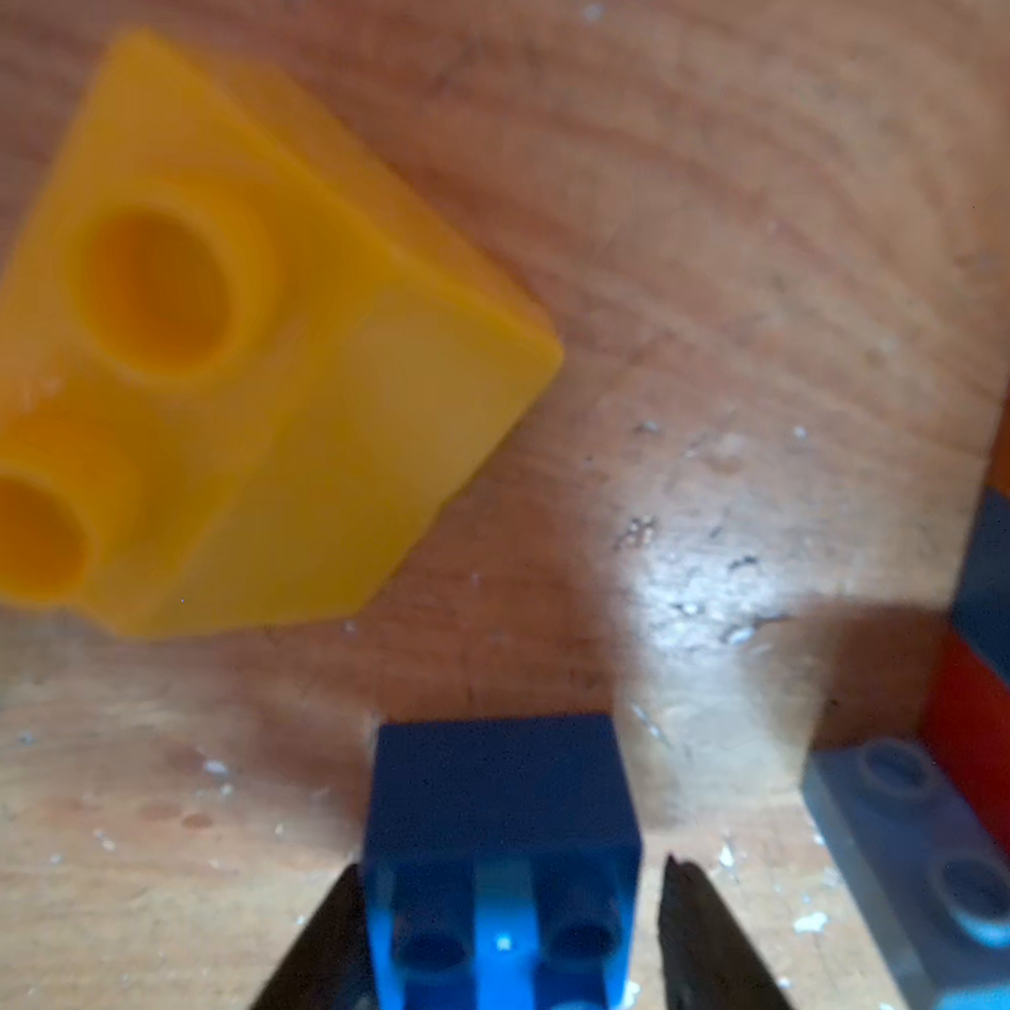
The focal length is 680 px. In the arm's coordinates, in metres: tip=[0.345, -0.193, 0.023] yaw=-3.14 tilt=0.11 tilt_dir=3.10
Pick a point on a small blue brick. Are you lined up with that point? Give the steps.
Small blue brick: at (502, 812)
Where the gripper would land: (512, 892)
Error right in the image ≈ -0.001 m
Error up in the image ≈ 0.024 m
Image right, in the arm's axes = (cos(yaw), sin(yaw)) = (cos(-3.14), sin(-3.14)) = (-1.000, -0.002)
Image up, in the arm's axes = (-sin(yaw), cos(yaw)) = (0.002, -1.000)
Move = error right × image right + error up × image up = -0.001 × (-1.000, -0.002) + 0.024 × (0.002, -1.000) = (0.001, -0.024) m
Target = tip + move = (0.345, -0.193) + (0.001, -0.024) = (0.346, -0.217) m
Distance to move = √(0.001² + (-0.024)²) = 0.024 m
Lined up (within 0.02 m)? 0.024 ≥ 0.02, so no
